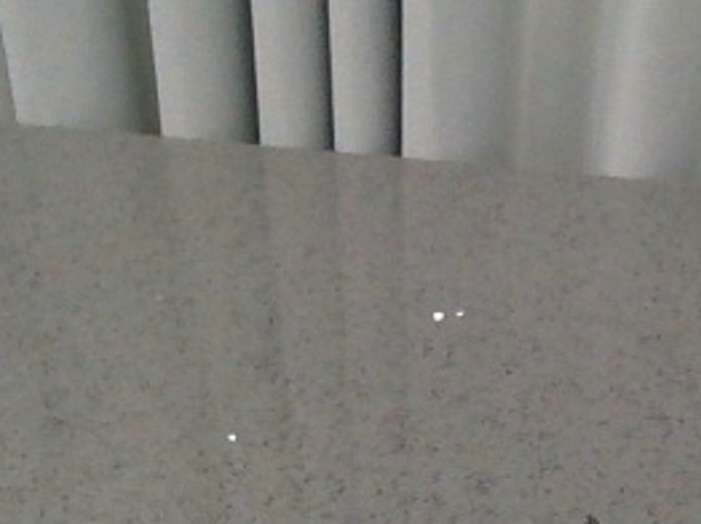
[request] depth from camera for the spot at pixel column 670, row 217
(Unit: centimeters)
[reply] 65.2 centimeters
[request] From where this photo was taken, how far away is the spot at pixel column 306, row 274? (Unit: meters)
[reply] 0.608 meters
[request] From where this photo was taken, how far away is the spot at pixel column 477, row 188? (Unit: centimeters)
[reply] 69.9 centimeters
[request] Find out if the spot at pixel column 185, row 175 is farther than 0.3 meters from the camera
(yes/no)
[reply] yes
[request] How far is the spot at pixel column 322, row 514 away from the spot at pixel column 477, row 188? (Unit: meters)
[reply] 0.317 meters
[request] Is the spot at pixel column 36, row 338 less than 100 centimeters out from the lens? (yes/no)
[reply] yes
